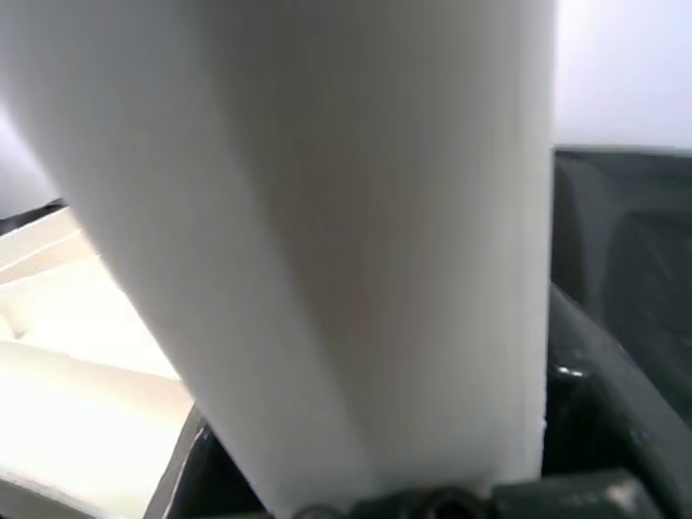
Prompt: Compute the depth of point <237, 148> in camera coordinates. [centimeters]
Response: 4.4

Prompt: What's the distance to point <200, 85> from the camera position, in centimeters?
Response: 4.2

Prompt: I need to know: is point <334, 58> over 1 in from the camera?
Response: yes

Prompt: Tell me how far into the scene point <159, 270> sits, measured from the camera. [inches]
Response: 2.0

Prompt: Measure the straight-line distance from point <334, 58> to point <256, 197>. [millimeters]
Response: 16

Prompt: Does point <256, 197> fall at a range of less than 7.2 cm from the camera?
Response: yes

